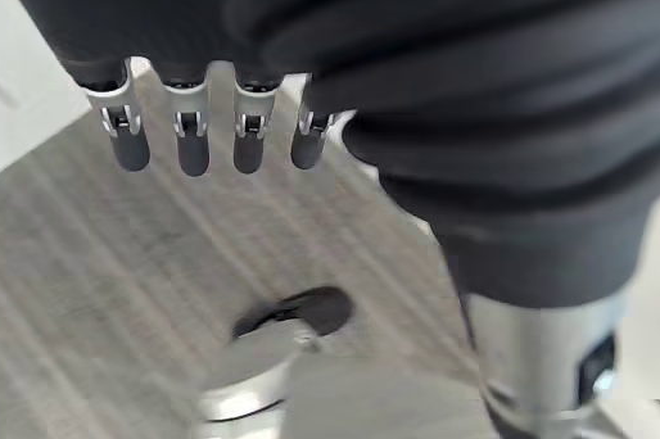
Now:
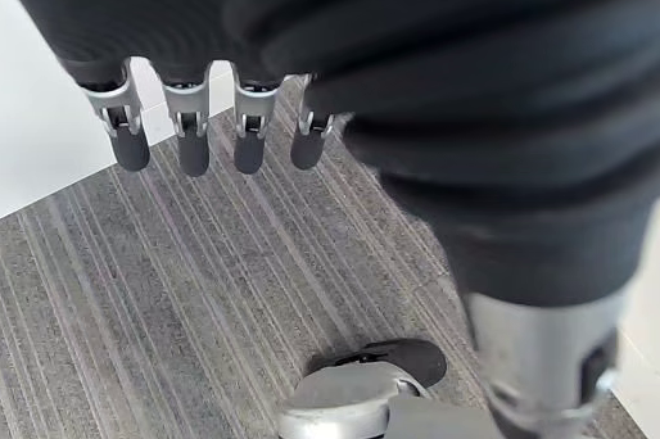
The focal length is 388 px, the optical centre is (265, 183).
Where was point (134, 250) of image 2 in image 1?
[47, 256]
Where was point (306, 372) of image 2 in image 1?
[232, 338]
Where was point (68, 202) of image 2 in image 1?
out of view
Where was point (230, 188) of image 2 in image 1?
[136, 176]
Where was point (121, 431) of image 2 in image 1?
[65, 428]
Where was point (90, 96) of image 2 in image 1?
on the gripper
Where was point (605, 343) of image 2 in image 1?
on the gripper
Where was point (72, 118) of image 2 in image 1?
out of view
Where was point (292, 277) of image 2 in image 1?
[208, 253]
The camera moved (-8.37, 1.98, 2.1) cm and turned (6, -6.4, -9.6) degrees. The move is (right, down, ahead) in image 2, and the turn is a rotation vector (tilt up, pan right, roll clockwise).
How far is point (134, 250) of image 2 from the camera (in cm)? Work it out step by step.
Same point in image 1: (47, 256)
Lens distortion: small
Without the rotation = (47, 256) rotated by (-6, 6.4, 9.6) degrees = (85, 261)
Shift in x = 85 - 134 = -49 px
Pixels from centre = 85 - 265 = -180 px
Depth = (focal length · move right - pixels from centre · move ahead) / shift = (388 · (-8.37) - (-180) · 2.1) / (-49) = (-3247.56 - (-378)) / (-49) = -2869.56 / (-49) = 58.6 cm
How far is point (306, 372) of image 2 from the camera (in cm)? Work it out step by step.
Same point in image 1: (232, 338)
Lens distortion: small
Without the rotation = (232, 338) rotated by (-6, 6.4, 9.6) degrees = (245, 381)
Shift in x = 245 - 306 = -61 px
Pixels from centre = 245 - 265 = -20 px
Depth = (focal length · move right - pixels from centre · move ahead) / shift = (388 · (-8.37) - (-20) · 2.1) / (-61) = (-3247.56 - (-42)) / (-61) = -3205.56 / (-61) = 52.6 cm
